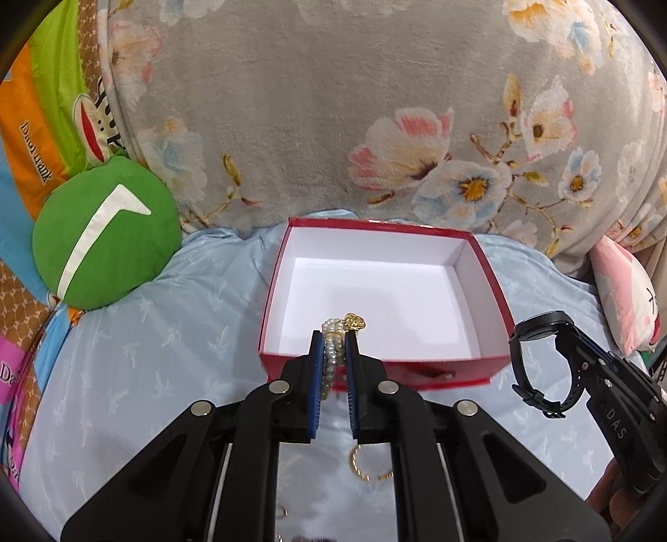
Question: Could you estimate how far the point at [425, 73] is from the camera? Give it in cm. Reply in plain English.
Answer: The point at [425, 73] sits 28.0 centimetres from the camera.

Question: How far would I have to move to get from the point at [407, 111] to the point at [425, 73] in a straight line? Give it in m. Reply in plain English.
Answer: Going straight from the point at [407, 111] to the point at [425, 73] covers 0.074 metres.

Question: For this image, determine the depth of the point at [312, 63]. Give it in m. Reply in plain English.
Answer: The depth of the point at [312, 63] is 0.283 metres.

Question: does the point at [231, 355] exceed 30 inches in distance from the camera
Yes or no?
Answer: No.

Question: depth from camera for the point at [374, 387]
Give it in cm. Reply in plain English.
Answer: The point at [374, 387] is at a depth of 7.5 centimetres.

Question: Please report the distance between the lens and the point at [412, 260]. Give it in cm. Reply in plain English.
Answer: In this image, the depth of the point at [412, 260] is roughly 46.8 centimetres.

